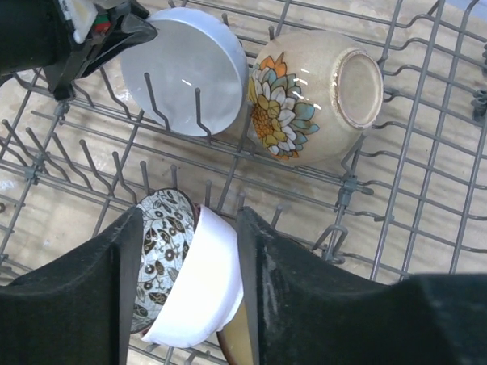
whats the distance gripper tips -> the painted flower 145 mm
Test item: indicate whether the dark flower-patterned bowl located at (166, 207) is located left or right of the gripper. left
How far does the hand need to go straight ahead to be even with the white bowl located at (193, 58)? 172 mm
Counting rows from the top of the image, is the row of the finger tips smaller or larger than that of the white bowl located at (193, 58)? larger
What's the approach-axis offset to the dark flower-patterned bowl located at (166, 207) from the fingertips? 91 mm
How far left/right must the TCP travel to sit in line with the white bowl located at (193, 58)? right 1 mm
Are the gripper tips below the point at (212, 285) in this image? no
